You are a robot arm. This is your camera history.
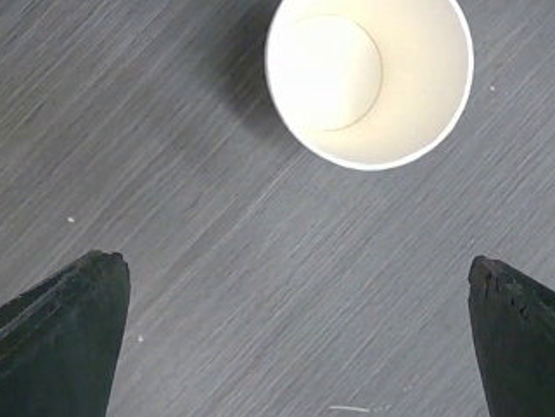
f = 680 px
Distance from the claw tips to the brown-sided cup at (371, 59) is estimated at 23.4 centimetres.
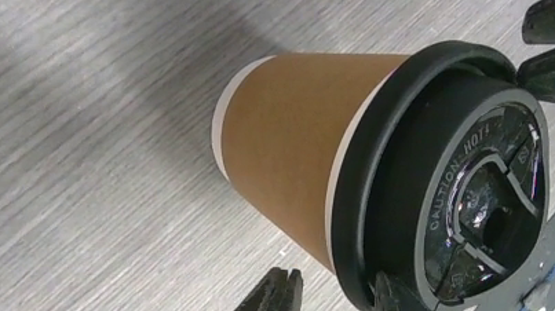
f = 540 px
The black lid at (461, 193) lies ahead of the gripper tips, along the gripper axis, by 1.7 centimetres.
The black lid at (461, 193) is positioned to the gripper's right.
